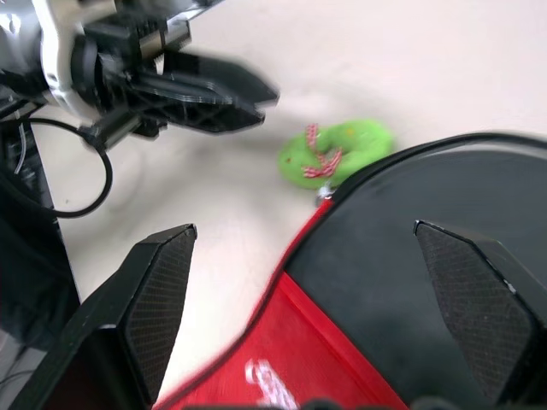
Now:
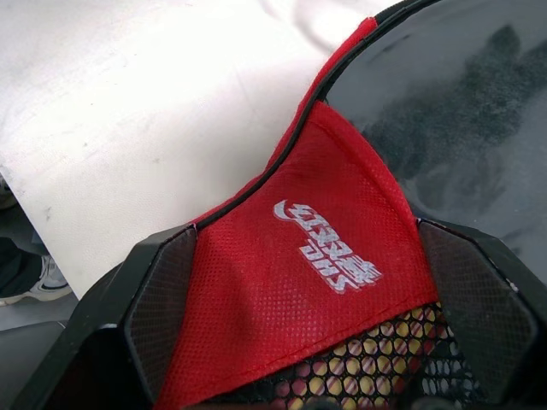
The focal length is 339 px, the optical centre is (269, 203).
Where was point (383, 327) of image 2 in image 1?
out of view
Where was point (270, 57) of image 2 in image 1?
[255, 250]
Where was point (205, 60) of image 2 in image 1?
[213, 251]
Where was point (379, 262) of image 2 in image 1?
out of view
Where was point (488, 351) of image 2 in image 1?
on the gripper
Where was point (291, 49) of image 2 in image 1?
[268, 243]
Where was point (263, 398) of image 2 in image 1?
out of view
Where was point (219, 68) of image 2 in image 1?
[221, 258]
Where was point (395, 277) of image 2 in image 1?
out of view
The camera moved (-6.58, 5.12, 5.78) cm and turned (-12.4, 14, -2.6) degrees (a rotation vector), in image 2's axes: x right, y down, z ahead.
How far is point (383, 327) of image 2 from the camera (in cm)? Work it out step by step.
Same point in image 1: out of view, so can't triangulate
Estimated depth ≈ 8.4 cm
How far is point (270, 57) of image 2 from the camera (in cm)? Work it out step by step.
Same point in image 1: (255, 250)
Lens distortion: small
Without the rotation = (255, 250) rotated by (12.4, -14, 2.6) degrees = (169, 174)
Disparity in y = 174 - 57 = 117 px
Pixels from centre = 174 - 203 = -29 px
Depth = (focal length × move down - pixels from centre × move ahead) / disparity = (339 × 5.12 - (-29) × 5.78) / 117 = (1735.68 - (-167.62)) / 117 = 1903.3 / 117 = 16.3 cm
